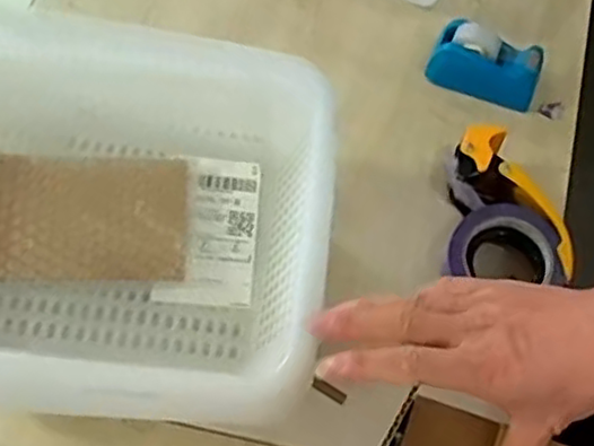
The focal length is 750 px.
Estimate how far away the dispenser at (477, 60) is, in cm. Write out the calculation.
Edge pixels: (433, 45), (539, 82)
Physical span ~ 11.7 cm
Span in the image = sqrt((539 - 433)**2 + (82 - 45)**2) = 112 px
Depth = focal length * physical span / span in the image = 750 * 11.7 / 112 = 78.3 cm
